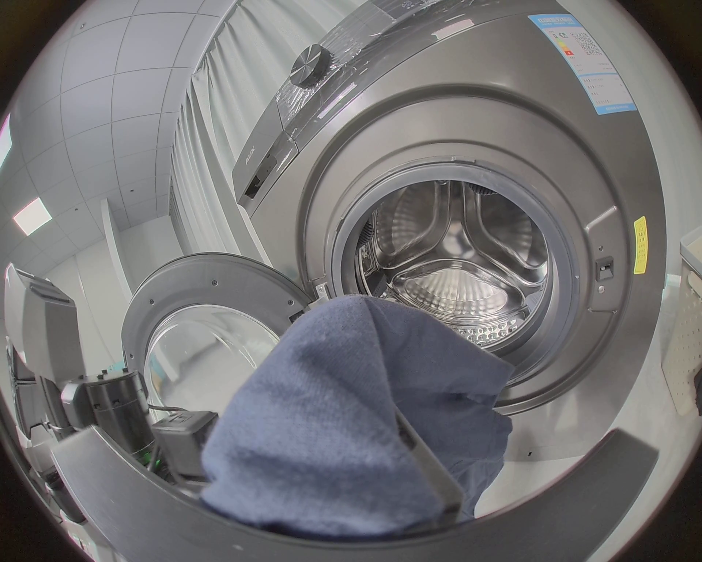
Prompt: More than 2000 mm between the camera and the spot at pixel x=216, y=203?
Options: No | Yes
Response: No

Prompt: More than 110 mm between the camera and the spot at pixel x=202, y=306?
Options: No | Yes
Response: Yes

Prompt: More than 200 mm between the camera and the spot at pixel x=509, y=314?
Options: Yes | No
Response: Yes

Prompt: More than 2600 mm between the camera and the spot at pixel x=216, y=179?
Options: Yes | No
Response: No

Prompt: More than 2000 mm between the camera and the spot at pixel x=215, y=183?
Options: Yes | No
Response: No

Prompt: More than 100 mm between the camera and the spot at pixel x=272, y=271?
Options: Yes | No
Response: Yes

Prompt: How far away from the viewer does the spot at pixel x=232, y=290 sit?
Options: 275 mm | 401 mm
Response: 275 mm

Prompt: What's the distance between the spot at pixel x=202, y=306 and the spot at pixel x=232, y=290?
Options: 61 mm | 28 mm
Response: 61 mm

